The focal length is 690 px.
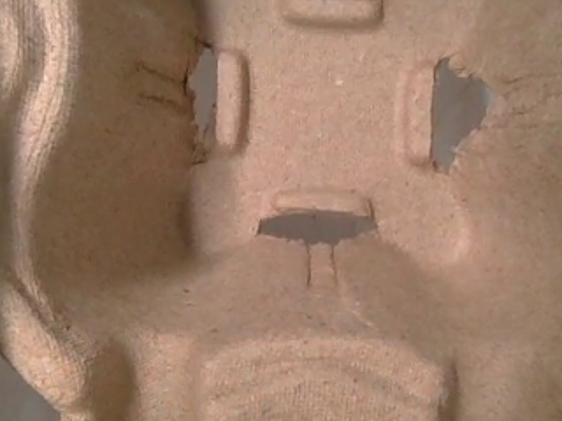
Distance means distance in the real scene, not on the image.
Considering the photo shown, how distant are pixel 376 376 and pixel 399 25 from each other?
6.9cm

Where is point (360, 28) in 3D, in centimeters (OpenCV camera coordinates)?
(1.5, -3.4, 12.9)

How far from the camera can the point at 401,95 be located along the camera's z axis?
5.04 inches

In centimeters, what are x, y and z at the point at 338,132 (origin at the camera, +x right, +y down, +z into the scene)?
(1.1, -1.4, 12.8)

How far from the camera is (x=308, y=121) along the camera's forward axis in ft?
0.42

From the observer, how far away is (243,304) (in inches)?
4.02

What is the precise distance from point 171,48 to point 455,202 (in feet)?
0.19

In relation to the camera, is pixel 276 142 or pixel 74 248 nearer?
pixel 74 248

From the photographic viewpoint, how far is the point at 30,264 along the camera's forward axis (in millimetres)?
91

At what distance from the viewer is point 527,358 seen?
9.5 centimetres

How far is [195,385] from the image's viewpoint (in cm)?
9.1

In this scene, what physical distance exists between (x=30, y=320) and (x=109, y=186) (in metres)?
0.03

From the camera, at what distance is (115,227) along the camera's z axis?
107 millimetres

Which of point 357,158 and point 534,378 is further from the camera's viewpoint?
point 357,158

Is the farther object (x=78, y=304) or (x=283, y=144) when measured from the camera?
(x=283, y=144)

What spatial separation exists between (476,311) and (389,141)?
0.121 ft

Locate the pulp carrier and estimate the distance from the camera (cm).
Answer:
(329,65), 12.9 cm

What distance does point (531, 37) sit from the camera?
0.11 meters
